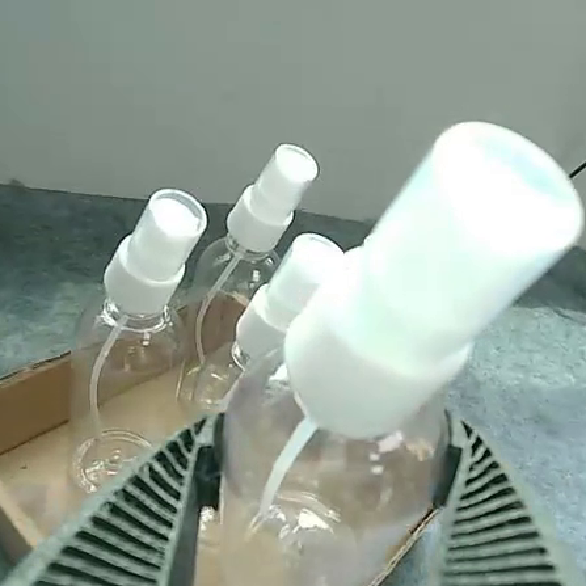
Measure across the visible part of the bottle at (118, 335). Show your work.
True span ≈ 3.8 cm
Edges: (80, 320), (182, 361)
Span in pixels = √((182 − 80)² + (361 − 320)²) = 110 px
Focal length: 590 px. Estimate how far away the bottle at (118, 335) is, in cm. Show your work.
Distance = focal length × true span / span in pixels = 590 × 3.8 / 110 = 20.4 cm
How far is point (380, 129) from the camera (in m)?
0.440
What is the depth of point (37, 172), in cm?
40.9
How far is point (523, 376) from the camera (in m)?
0.396
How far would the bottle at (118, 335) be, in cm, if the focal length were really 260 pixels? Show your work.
Distance = focal length × true span / span in pixels = 260 × 3.8 / 110 = 9.0 cm
